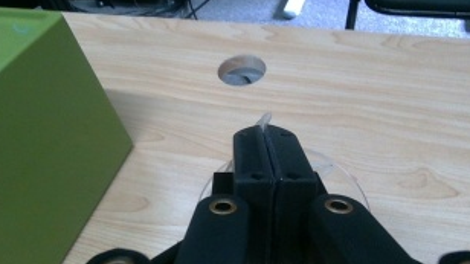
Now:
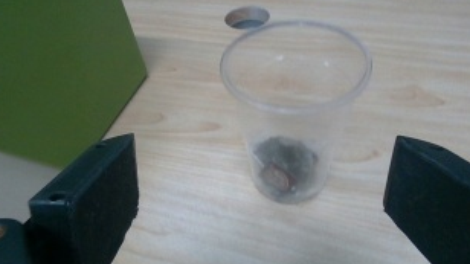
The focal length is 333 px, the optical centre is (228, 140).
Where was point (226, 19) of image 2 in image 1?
[219, 70]
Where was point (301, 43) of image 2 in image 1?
hidden
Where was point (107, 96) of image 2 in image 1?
[86, 186]
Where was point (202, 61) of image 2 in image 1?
[192, 128]
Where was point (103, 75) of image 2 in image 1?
[79, 167]
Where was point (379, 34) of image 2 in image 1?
[385, 96]
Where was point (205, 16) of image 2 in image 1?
[196, 66]
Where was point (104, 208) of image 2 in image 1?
on the gripper
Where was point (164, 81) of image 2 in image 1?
[150, 154]
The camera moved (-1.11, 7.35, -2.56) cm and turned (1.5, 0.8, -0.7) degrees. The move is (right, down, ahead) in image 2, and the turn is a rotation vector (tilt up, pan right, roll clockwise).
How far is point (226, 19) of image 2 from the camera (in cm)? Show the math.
Same point in image 1: (219, 70)
Lens distortion: small
Corrected for the turn = (219, 70) rotated by (-1.5, -0.8, 0.7) degrees = (215, 79)
Disparity in y = 79 − 19 = 60 px
Pixels from centre = 79 − 140 = -61 px
Depth = (focal length × move down − pixels from centre × move ahead) ÷ disparity = (333 × 7.35 − (-61) × (-2.56)) ÷ 60 = (2447.55 − 156.16) ÷ 60 = 2291.39 ÷ 60 = 38.2 cm
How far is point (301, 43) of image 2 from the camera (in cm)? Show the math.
Same point in image 1: hidden, so can't triangulate
Depth by eye ≈ 18.4 cm
